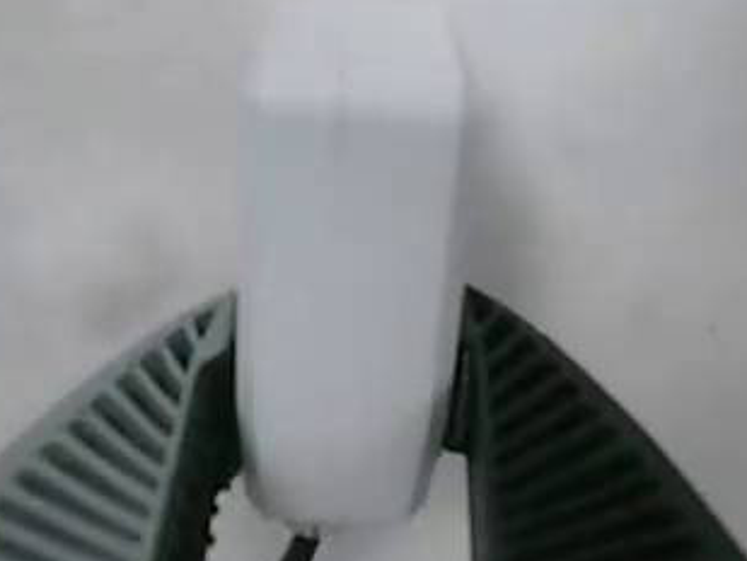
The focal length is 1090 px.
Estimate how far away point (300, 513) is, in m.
0.114
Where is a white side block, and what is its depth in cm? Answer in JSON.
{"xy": [356, 110], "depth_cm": 9.9}
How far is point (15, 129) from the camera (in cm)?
14.1
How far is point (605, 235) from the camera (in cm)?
14.0
